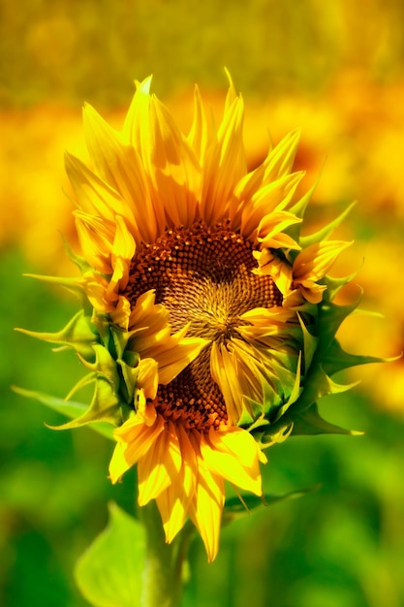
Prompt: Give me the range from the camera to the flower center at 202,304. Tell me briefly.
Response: Looks like 431 mm.

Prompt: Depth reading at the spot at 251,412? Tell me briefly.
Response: Maybe 427 mm.

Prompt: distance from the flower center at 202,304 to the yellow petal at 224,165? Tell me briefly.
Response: Around 52 mm.

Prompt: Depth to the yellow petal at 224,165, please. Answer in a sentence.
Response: It's roughly 438 mm from the lens.

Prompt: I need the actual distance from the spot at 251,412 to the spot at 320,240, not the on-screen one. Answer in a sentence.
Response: I get 67 mm.

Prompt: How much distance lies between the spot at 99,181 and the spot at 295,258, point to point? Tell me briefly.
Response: Looks like 75 mm.

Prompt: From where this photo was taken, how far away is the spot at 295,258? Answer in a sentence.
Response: It's 430 mm away.

